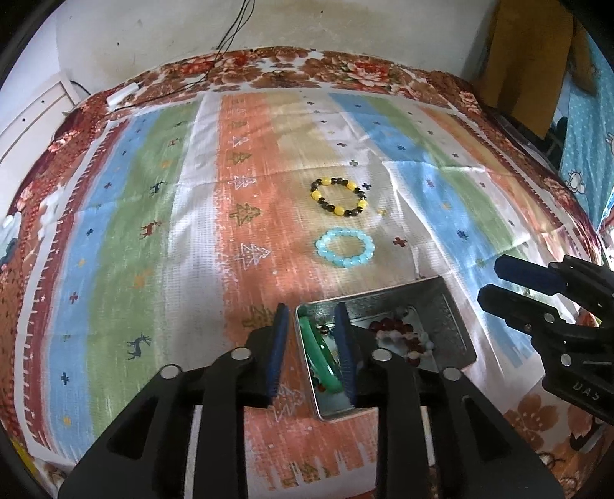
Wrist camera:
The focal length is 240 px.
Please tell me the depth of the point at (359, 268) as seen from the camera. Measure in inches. The depth is 10.8 in.
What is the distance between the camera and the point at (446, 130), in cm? 58.8 cm.
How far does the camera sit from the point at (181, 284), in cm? I'd say 23.0 cm.
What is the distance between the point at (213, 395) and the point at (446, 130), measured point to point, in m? Approximately 0.830 m.
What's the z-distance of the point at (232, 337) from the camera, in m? I'd say 0.209 m.
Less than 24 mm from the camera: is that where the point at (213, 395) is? No.
